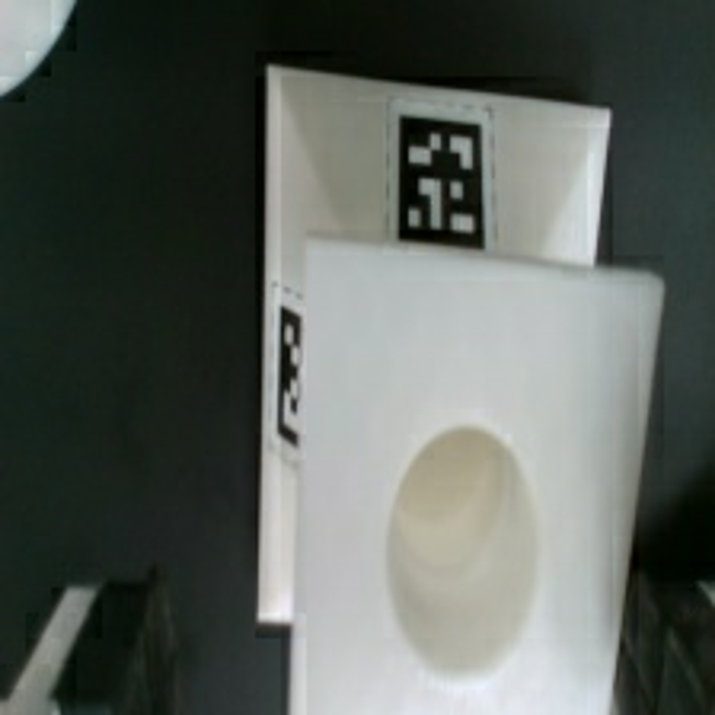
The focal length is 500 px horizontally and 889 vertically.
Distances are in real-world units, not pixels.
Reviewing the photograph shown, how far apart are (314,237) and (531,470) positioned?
0.040 metres

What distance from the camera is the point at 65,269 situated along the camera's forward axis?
0.466ft

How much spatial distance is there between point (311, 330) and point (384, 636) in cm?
3.2

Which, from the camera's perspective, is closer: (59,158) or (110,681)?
(110,681)

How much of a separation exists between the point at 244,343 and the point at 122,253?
0.118 feet

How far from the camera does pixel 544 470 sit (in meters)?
0.081

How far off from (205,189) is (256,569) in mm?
66

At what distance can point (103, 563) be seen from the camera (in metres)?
0.154

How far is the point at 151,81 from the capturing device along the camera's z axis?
13.5cm

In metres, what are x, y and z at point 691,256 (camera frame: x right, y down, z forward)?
(0.093, -0.015, 0.144)

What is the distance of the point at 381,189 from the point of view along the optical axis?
123 mm

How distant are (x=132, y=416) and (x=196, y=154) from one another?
0.156ft

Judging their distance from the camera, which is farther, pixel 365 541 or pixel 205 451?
pixel 205 451

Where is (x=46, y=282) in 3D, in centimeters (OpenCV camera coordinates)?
(-8.9, -1.1, 14.2)

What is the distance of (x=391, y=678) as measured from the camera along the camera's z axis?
8.5cm

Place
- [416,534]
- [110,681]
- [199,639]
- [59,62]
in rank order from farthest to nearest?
[199,639] → [59,62] → [416,534] → [110,681]

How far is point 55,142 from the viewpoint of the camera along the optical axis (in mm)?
137

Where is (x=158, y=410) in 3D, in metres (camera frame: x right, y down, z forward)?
(-0.060, 0.010, 0.148)

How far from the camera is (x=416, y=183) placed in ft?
0.397

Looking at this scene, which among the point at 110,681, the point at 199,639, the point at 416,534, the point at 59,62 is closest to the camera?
the point at 110,681

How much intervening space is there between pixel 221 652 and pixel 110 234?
0.257ft

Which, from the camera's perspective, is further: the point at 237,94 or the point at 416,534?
the point at 237,94

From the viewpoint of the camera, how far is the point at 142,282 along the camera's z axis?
5.62 inches
